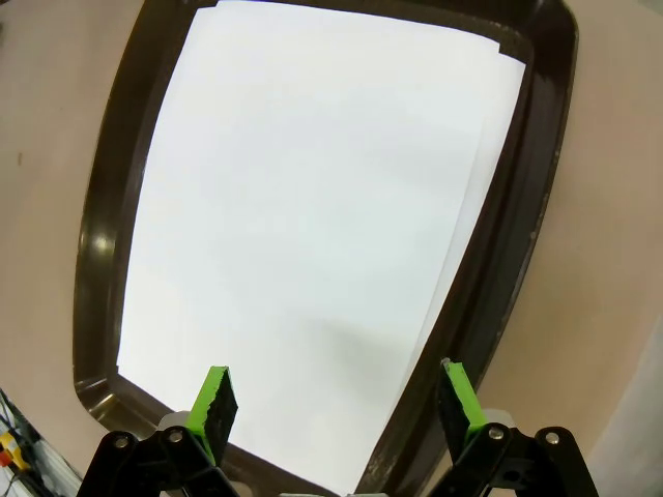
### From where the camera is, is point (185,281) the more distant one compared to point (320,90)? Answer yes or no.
yes

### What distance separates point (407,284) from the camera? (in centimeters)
around 19.6 cm

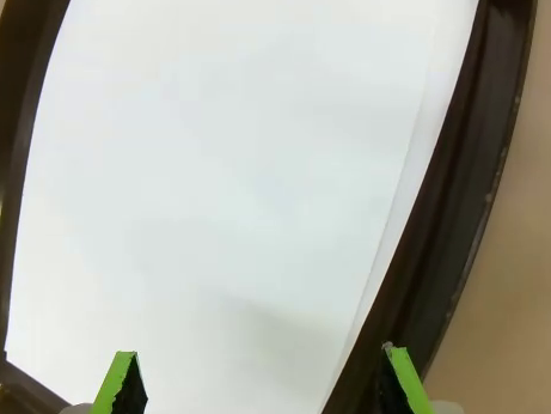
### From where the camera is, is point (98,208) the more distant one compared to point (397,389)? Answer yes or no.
yes

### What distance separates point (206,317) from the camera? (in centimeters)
around 21.1 cm

